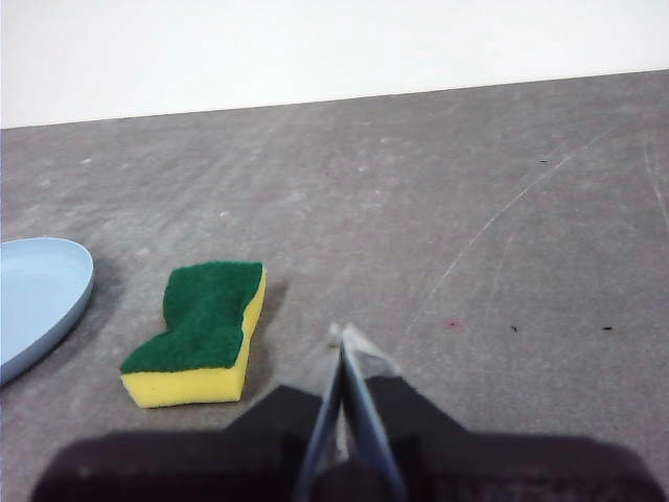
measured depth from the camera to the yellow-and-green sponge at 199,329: 0.283 metres
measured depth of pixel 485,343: 0.287 metres
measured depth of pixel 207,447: 0.056 metres
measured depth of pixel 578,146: 0.494 metres
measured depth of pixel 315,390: 0.094 metres
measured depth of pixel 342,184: 0.500 metres
